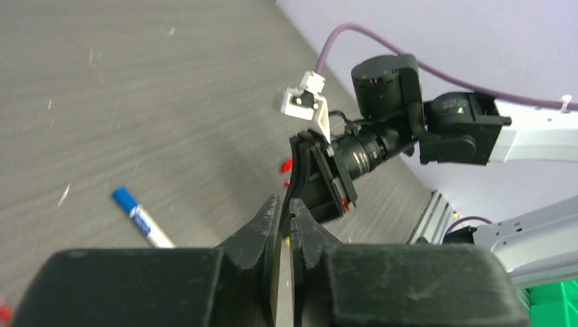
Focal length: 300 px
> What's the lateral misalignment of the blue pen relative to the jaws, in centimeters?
16.9 cm to the left, roughly.
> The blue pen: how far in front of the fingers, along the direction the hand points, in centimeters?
8.9 cm ahead.
